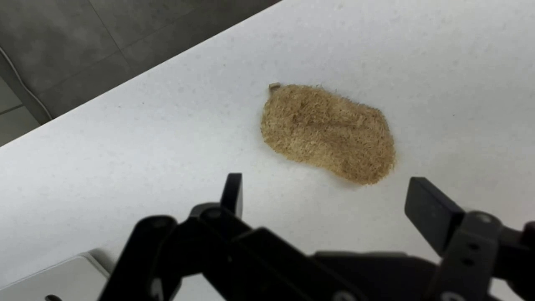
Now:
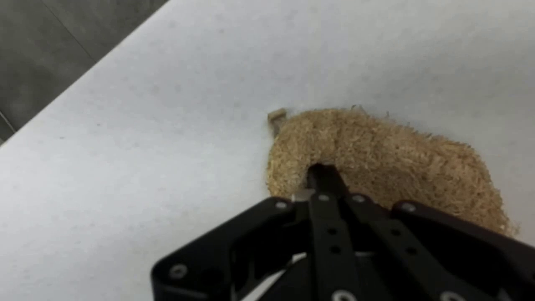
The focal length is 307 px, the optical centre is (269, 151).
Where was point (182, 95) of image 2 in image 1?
[195, 94]
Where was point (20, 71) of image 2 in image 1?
[36, 28]
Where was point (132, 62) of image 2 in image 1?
[170, 71]
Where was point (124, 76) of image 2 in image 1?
[164, 78]
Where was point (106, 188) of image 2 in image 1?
[139, 141]
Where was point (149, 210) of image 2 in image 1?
[162, 159]
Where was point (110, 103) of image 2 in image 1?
[153, 91]
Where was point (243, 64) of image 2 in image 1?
[233, 83]
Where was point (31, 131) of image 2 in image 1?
[101, 99]
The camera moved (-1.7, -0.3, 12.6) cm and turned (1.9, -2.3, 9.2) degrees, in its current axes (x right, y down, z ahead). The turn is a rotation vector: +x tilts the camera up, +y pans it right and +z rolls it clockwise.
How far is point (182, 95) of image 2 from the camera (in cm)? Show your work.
Same point in image 1: (195, 94)
Lens distortion: small
Without the rotation = (195, 94) rotated by (-1.9, 2.3, -9.2) degrees = (201, 116)
Shift in y = 116 - 95 = 21 px
Pixels from centre = 116 - 151 = -35 px
Depth = (focal length * move down - pixels from centre * move ahead) / shift = (307 * (-0.3) - (-35) * 12.6) / 21 = (-92.1 - (-441)) / 21 = 348.9 / 21 = 16.6 cm
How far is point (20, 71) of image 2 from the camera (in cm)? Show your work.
Same point in image 1: (36, 28)
Lens distortion: small
Without the rotation = (36, 28) rotated by (-1.9, 2.3, -9.2) degrees = (42, 79)
Shift in x = 42 - 20 = 22 px
Pixels from centre = 42 - 269 = -227 px
Depth = (focal length * move right - pixels from centre * move ahead) / shift = (307 * (-1.7) - (-227) * 12.6) / 22 = (-521.9 - (-2860.2)) / 22 = 2338.3 / 22 = 106.3 cm
